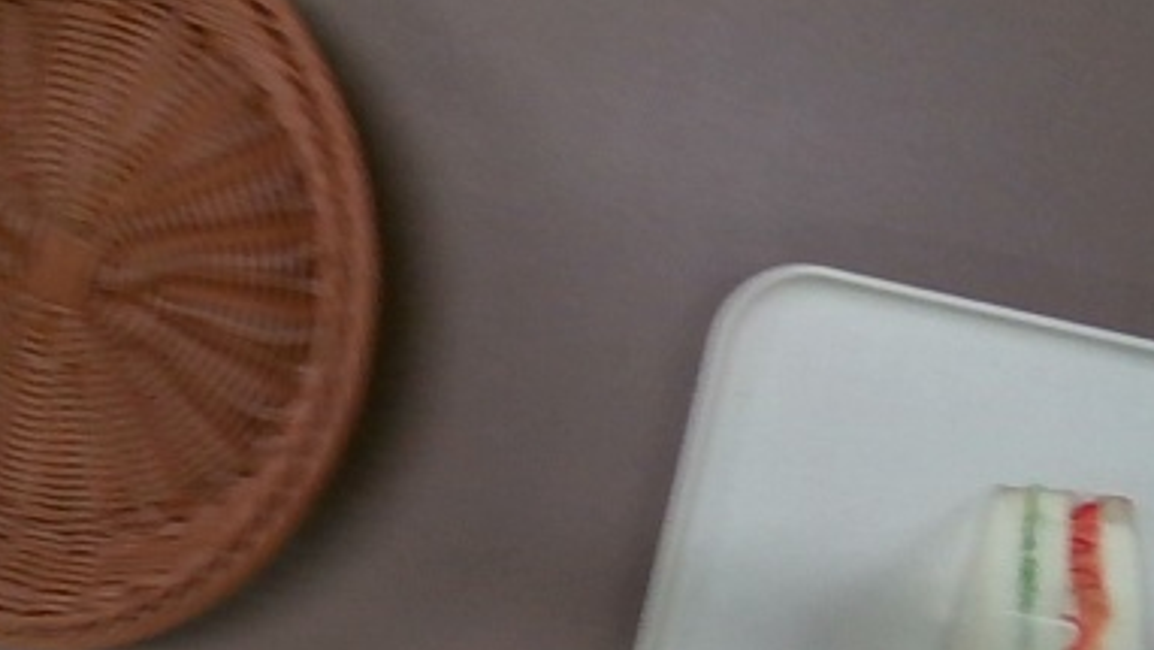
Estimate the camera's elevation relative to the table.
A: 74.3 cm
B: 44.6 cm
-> B
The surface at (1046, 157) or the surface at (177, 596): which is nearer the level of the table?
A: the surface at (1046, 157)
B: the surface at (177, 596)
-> A
